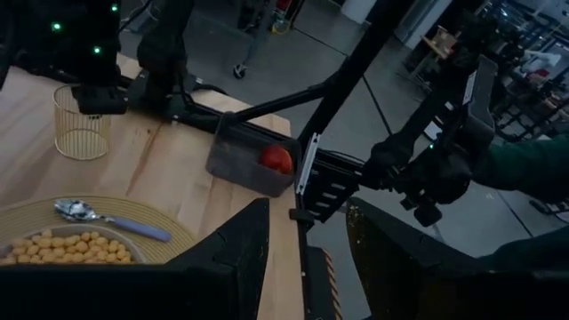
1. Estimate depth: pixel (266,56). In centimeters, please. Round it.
Close to 322 cm.
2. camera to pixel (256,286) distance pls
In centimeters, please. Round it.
Approximately 8 cm.
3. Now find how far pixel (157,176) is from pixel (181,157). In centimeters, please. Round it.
It's about 7 cm.
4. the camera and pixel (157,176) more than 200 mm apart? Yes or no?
Yes
